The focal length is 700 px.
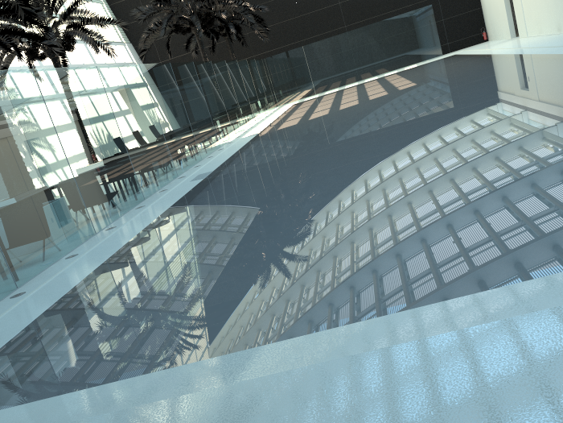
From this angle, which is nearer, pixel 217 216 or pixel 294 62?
pixel 217 216

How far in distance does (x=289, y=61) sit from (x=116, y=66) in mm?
25659

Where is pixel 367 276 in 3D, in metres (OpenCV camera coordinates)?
(0.62, 0.47, 5.06)

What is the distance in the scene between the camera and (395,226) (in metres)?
6.27

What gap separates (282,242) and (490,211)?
6.89ft

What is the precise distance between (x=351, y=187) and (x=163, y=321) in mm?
3961

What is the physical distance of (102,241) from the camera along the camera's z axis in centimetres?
1058

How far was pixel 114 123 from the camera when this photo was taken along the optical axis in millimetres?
13789

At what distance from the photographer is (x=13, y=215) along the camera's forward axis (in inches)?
359

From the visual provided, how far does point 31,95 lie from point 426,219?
22.8 ft

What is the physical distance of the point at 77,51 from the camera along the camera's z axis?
3281 cm

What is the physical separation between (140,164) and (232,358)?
35.4 ft

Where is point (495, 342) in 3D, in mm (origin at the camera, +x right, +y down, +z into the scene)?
(1021, 624, 3294)

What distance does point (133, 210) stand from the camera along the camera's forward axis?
1303 centimetres

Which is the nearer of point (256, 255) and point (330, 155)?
point (256, 255)

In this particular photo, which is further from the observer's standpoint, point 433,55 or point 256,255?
point 433,55

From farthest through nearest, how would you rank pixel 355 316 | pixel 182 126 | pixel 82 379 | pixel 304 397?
pixel 182 126 > pixel 82 379 > pixel 355 316 > pixel 304 397

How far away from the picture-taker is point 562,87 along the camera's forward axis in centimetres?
1199

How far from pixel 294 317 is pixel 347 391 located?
1.43 m

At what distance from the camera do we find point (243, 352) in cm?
429

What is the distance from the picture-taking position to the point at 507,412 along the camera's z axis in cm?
266

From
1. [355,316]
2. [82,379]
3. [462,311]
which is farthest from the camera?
[82,379]

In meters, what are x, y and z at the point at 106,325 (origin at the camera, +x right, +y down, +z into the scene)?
(-1.49, 0.97, 5.91)
